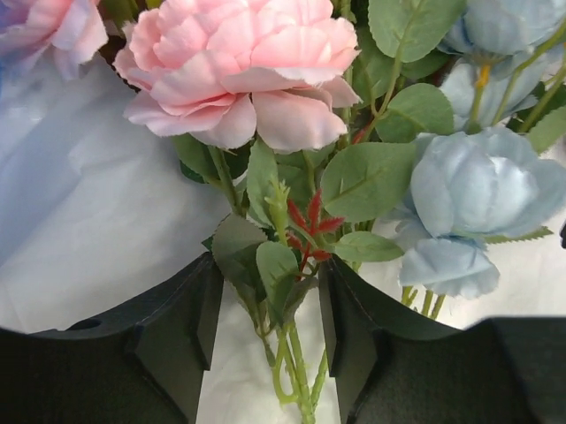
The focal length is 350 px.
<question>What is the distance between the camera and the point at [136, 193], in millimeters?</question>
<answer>Estimated at 141 mm.</answer>
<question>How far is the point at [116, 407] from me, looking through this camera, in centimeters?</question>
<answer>I'd say 6.2 cm.</answer>
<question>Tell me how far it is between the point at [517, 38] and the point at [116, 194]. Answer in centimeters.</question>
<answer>Around 16.1 cm, point to point.</answer>
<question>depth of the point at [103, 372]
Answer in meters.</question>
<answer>Its depth is about 0.054 m.</answer>
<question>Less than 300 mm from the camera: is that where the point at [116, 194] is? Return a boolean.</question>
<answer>True</answer>
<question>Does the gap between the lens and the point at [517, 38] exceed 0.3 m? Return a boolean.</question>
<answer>False</answer>
